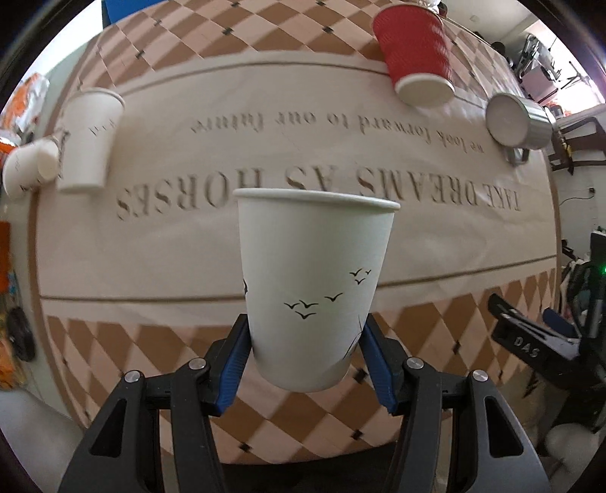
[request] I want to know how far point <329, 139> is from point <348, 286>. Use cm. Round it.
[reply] 15 centimetres
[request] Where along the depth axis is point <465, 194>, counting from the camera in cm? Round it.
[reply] 20 centimetres
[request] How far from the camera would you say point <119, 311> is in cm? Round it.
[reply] 16 centimetres
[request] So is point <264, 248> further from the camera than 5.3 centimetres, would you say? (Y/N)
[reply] Y
